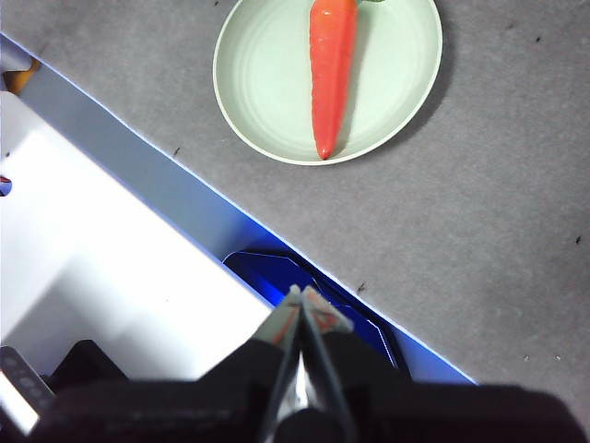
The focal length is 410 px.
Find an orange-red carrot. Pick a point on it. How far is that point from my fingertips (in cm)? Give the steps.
Where the fingertips would meet: at (301, 300), depth: about 13.4 cm
Orange-red carrot: at (332, 65), depth: about 34.1 cm
Ahead = object depth - fingertip depth = 34.1 - 13.4 = 20.7 cm
Right of the fingertips: about 2.5 cm
Down from the fingertips: about -15.3 cm
Total distance = sqrt(ahead^2 + right^2 + down^2) = sqrt(20.7^2 + 2.5^2 + (-15.3)^2) = 25.9 cm
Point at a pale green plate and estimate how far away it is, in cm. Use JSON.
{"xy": [396, 75], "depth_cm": 35.9}
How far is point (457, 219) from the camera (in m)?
0.328
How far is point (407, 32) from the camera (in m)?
0.362
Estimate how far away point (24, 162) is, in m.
0.445
